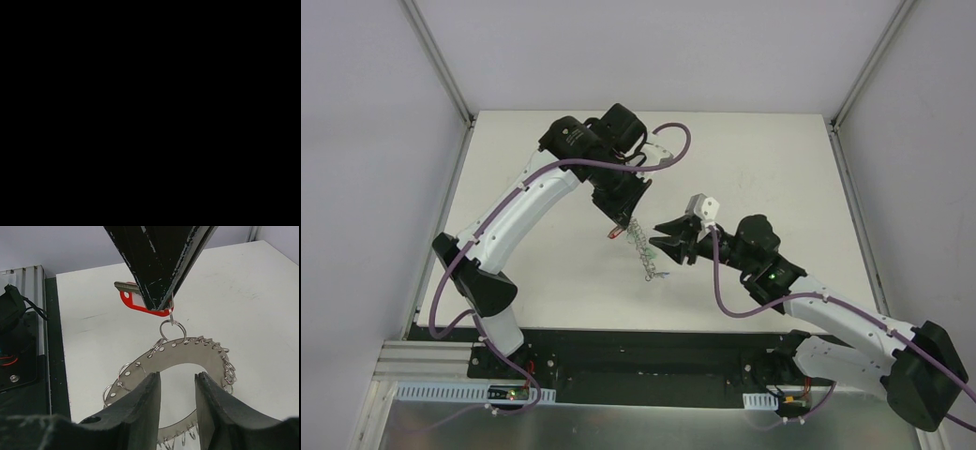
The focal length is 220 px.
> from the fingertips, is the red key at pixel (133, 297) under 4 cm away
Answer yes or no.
no
